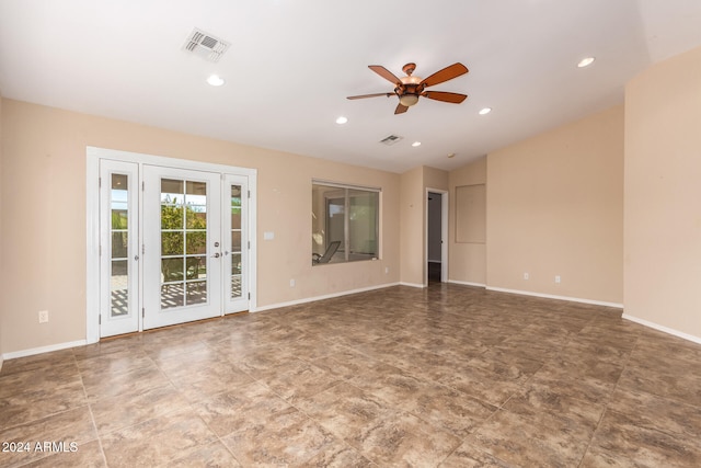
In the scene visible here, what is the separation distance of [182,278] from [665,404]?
16.7 feet

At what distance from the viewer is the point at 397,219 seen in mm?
7727

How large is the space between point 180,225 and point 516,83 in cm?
474

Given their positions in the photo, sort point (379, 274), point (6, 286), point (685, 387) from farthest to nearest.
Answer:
point (379, 274) > point (6, 286) > point (685, 387)

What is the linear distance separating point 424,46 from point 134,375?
160 inches

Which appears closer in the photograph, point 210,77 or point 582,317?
point 210,77

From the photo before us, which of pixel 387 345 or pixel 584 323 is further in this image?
pixel 584 323

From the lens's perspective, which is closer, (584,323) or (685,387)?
(685,387)

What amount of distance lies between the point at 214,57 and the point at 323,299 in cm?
428

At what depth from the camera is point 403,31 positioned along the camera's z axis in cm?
290

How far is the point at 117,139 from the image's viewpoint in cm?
388

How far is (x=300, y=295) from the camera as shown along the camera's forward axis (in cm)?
579

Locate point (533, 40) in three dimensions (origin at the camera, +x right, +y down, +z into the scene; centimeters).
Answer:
(185, -195, 330)

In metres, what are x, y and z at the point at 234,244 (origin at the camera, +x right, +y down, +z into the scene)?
(-1.74, 0.16, 4.92)

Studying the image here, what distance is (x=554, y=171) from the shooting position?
6.14 meters

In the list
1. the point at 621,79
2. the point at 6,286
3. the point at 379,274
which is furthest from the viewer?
the point at 379,274

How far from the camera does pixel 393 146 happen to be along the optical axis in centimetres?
593

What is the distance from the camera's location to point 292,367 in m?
3.12

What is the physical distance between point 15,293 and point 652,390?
5891 mm

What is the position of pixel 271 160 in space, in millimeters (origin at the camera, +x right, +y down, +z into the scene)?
(-1289, -1191, 5316)

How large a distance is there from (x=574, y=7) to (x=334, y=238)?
191 inches

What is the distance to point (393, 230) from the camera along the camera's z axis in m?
7.61

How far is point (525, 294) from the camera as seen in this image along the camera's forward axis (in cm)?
650
